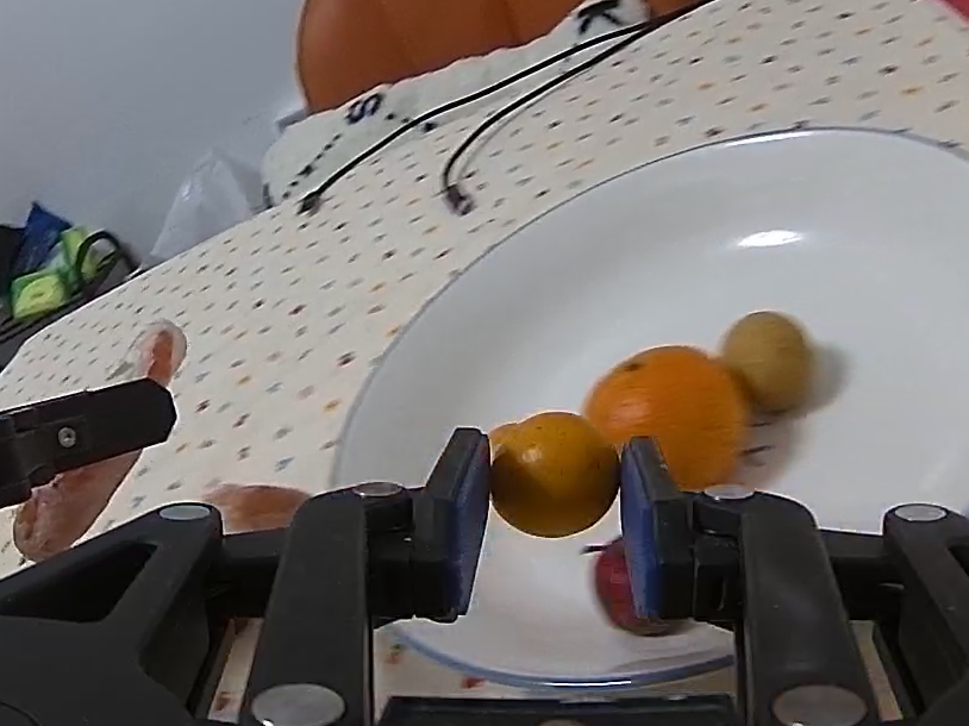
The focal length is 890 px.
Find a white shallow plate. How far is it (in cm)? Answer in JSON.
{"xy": [923, 277], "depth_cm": 24.0}
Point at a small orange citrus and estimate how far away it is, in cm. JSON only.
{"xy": [677, 396], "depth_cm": 21.4}
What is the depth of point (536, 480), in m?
0.129
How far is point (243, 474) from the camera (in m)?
0.339
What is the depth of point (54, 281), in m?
1.756
